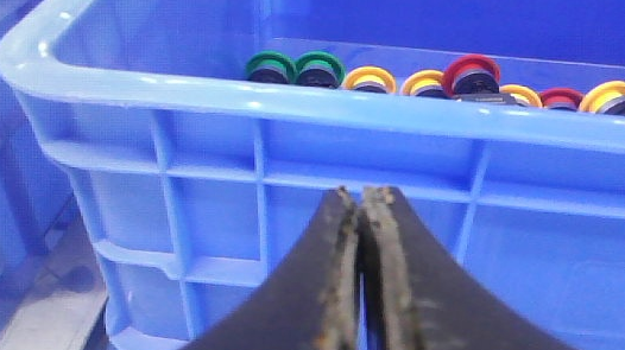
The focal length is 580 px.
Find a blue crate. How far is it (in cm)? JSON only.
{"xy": [334, 107], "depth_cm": 16.1}
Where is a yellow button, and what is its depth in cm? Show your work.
Pixel: (367, 78)
Edge pixels: (346, 76), (394, 81)
Apparent span = √((394 − 346)² + (81 − 76)²) = 48 px
True span ≈ 3.4 cm
Distance from the camera = focal length × true span / apparent span = 580 × 3.4 / 48 = 41.1 cm
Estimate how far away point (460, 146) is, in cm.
16.6
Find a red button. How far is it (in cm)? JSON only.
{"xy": [471, 74], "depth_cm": 38.4}
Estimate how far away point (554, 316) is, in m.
0.214
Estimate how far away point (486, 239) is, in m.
0.189
